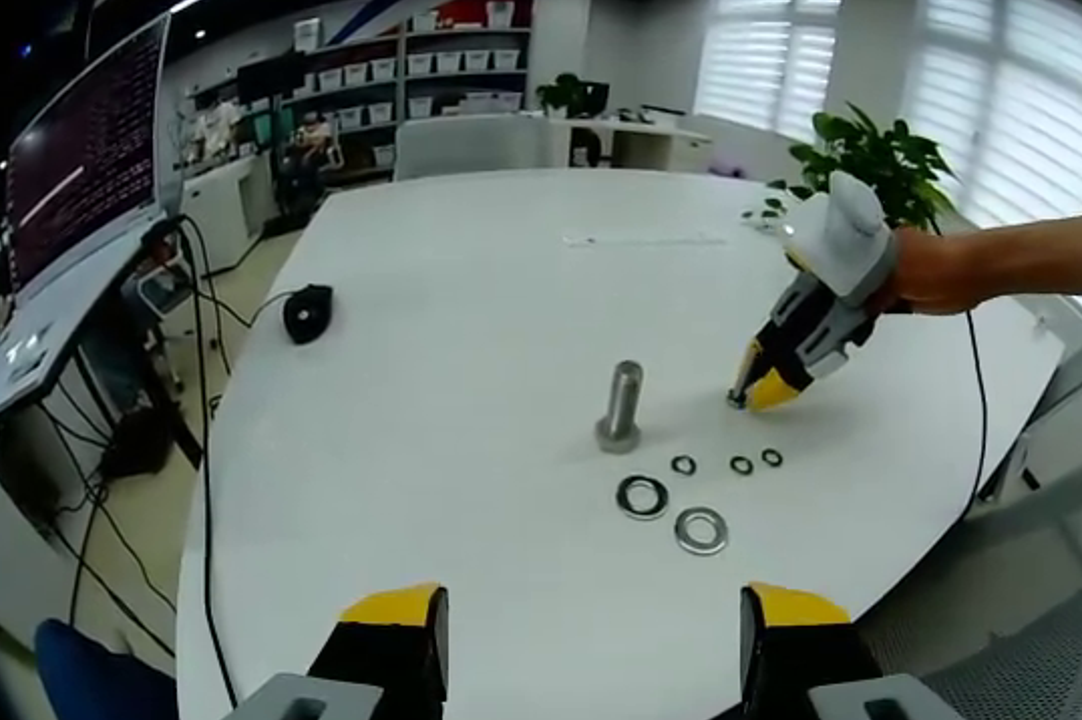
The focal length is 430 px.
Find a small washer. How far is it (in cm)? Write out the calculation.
Pixel: (630, 481)
Opposite edges: (619, 492), (666, 502)
Apparent span = sqrt((666 - 619)^2 + (502 - 492)^2) = 48 px
Real span: about 3.3 cm
Depth = focal length * real span / apparent span = 430 * 3.3 / 48 = 29.6 cm
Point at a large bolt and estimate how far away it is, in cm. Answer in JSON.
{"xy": [616, 427], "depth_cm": 30.3}
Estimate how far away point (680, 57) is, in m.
2.917
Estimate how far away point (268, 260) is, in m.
1.921
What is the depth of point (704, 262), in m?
0.615
